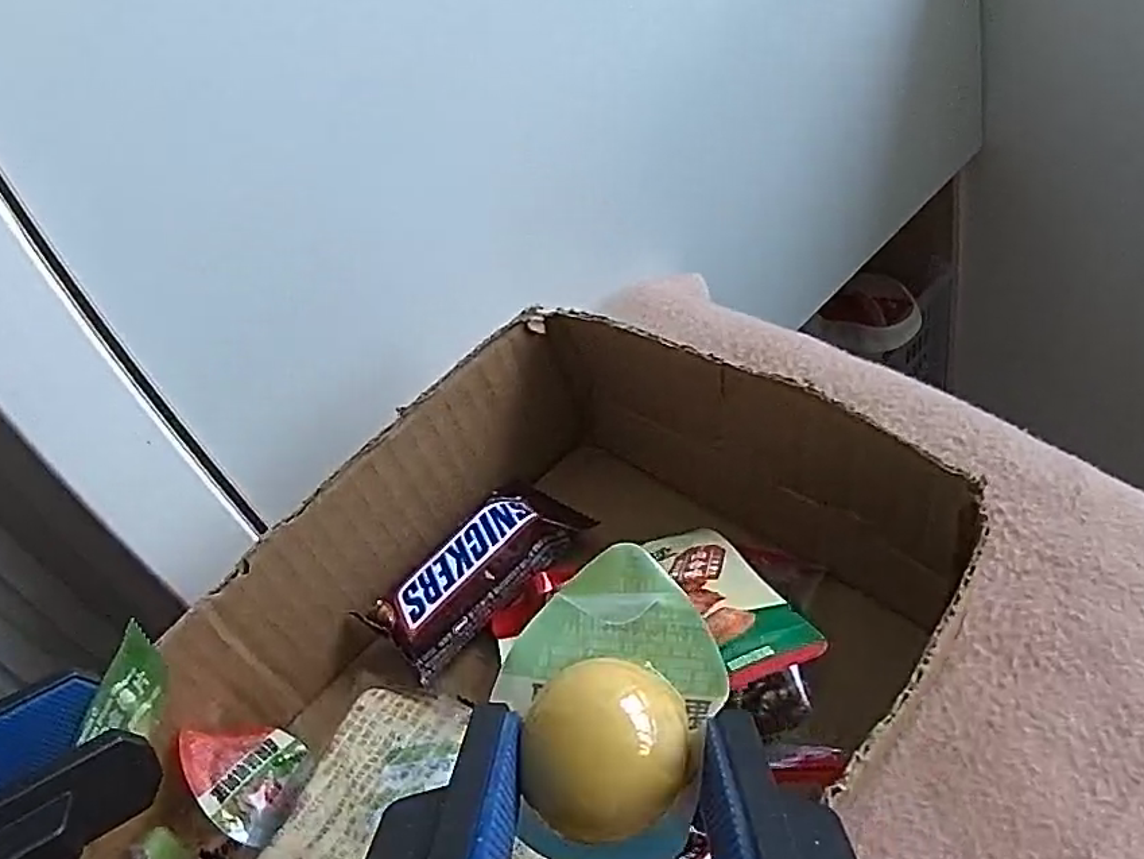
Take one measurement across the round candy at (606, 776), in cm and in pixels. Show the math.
Real span: about 2.6 cm
Opposite edges: (606, 658), (606, 842)
Span in pixels = 842 - 658 = 184 px
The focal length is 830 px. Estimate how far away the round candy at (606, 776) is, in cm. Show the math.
Depth = focal length * real span / span in pixels = 830 * 2.6 / 184 = 11.7 cm
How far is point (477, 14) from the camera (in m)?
0.259
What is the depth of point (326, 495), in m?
0.239
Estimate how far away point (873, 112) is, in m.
0.464
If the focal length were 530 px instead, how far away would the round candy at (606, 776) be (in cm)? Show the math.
Depth = focal length * real span / span in pixels = 530 * 2.6 / 184 = 7.5 cm
